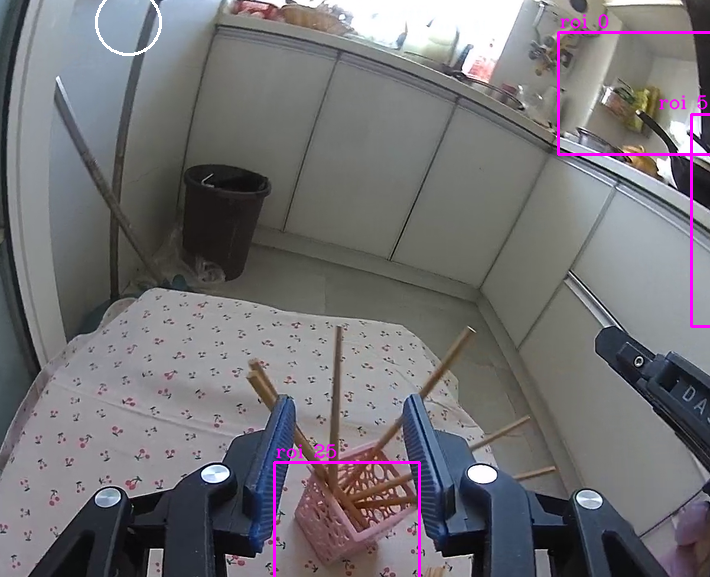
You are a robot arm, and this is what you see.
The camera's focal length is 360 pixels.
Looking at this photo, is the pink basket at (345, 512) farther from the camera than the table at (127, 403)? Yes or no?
no
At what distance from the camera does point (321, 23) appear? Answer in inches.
38.0 inches
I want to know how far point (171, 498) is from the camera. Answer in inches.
2.5 inches
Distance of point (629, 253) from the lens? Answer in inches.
29.2 inches
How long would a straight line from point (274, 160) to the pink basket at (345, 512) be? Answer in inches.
42.4 inches
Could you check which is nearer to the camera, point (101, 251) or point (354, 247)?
point (101, 251)
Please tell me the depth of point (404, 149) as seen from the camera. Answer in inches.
44.4 inches
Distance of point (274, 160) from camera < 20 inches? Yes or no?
no
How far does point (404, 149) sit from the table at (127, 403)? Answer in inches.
41.9 inches
